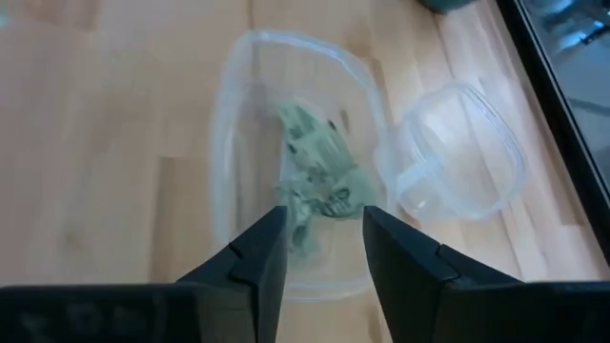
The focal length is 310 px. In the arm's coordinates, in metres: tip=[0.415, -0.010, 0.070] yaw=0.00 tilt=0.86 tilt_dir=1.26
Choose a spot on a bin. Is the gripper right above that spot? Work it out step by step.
Bin: pixel (239, 171)
Spot straight below the gripper: (274, 259)
Gap right in the picture ≈ -0.025 m
Gap up in the picture ≈ 0.051 m
Picture right, in the arm's axes = (cos(yaw), sin(yaw)) = (cos(0.00), sin(0.00)) = (1.000, 0.000)
Picture up, in the arm's axes = (-sin(yaw), cos(yaw)) = (0.000, 1.000)
Move = gap right * picture right + gap up * picture up = -0.025 * (1.000, 0.000) + 0.051 * (0.000, 1.000) = (-0.025, 0.051) m
New position = tip + move = (0.415, -0.010) + (-0.025, 0.051) = (0.390, 0.041) m
Distance to move = sqrt((-0.025)^2 + 0.051^2) = 0.057 m
Lined up (within 0.02 m)? 0.057 >= 0.02, so no
